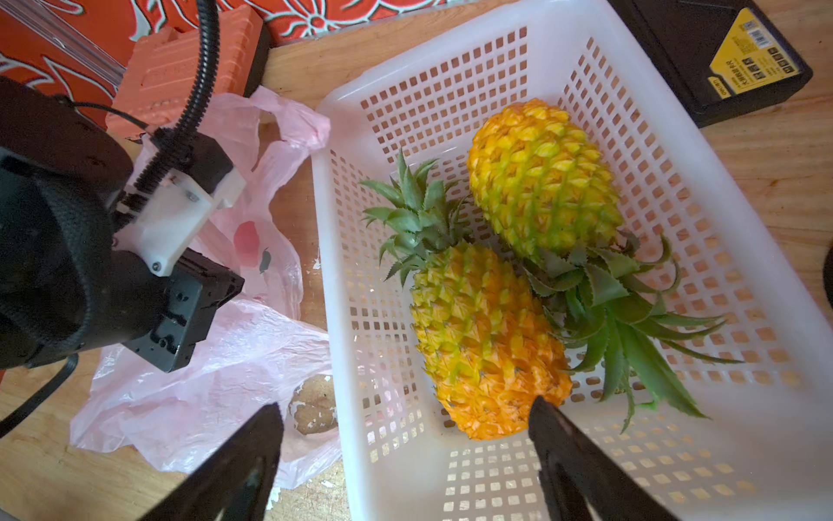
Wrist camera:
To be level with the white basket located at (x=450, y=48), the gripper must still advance 250 millimetres.
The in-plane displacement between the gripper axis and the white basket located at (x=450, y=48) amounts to 36 millimetres to the right and 125 millimetres up.
